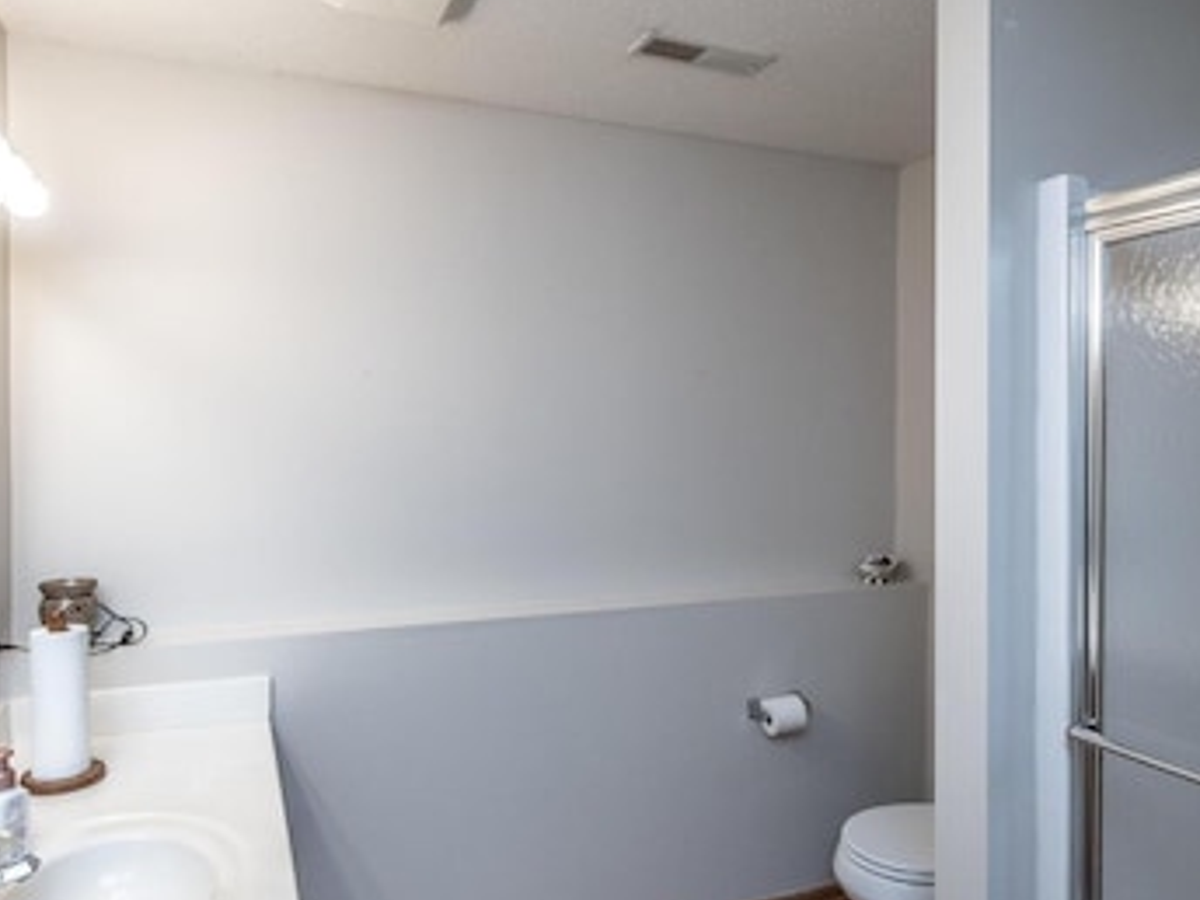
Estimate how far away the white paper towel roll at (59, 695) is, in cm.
156.3
